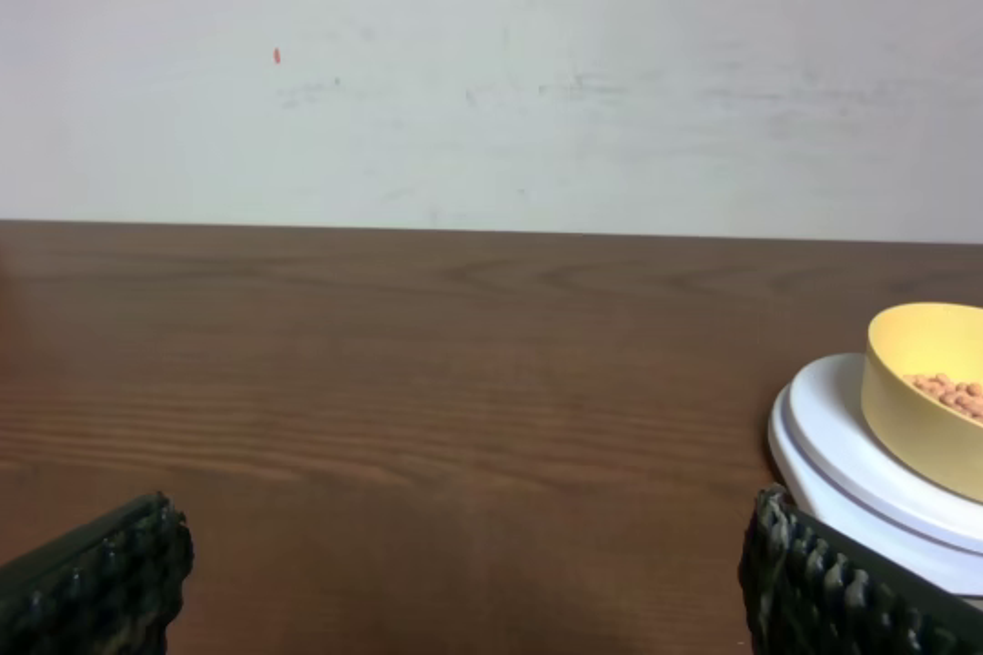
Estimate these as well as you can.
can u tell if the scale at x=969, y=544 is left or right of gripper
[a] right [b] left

a

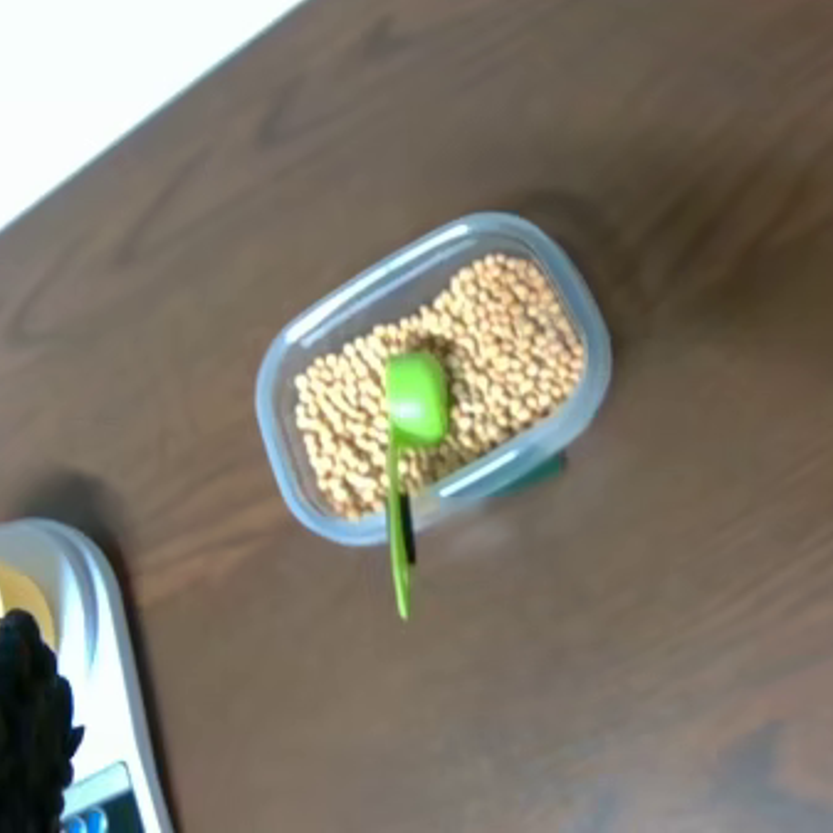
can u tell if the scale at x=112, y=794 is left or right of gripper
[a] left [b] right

a

